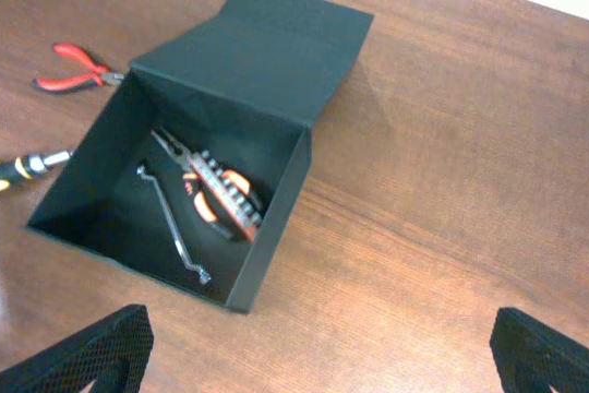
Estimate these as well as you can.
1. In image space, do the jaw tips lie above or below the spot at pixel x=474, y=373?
above
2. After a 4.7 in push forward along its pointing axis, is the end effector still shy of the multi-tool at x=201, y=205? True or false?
true
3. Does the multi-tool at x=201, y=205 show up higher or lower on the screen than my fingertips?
higher
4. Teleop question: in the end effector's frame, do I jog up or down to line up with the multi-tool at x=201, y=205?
down
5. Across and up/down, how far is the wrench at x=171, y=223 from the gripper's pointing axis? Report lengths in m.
0.163 m left; 0.115 m down
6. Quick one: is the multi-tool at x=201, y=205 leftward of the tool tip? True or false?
true
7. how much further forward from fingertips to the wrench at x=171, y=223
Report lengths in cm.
26.2 cm
